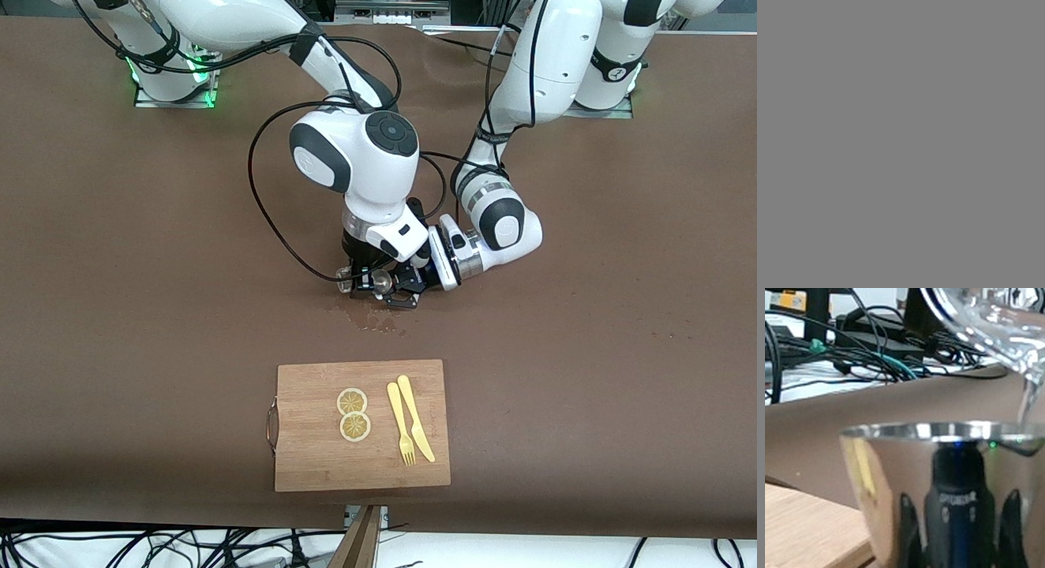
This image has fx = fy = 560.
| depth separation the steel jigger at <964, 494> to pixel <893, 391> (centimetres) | 73.1 |
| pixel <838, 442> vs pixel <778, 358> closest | pixel <838, 442> |
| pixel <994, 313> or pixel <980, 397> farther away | pixel <980, 397> |
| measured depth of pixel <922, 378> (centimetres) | 95.5 |
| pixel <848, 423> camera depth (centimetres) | 64.0 |
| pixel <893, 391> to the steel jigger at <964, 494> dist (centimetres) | 73.5 |
